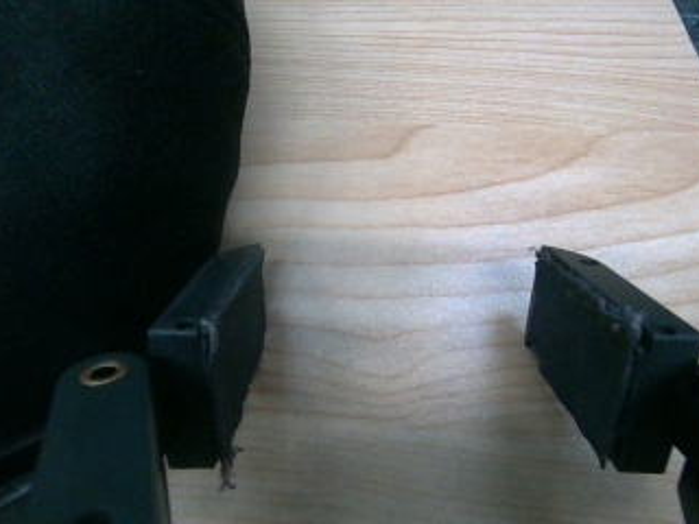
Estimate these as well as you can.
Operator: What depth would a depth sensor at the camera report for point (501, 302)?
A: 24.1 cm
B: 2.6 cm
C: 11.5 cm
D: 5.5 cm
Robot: C
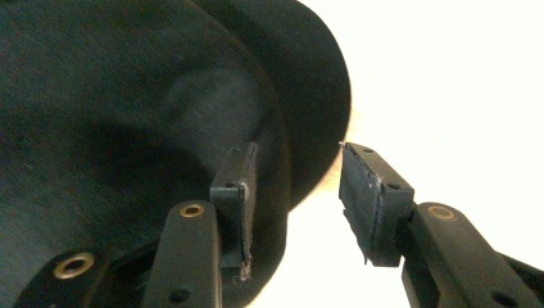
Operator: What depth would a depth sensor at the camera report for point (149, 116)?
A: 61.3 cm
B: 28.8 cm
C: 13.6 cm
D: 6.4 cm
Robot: C
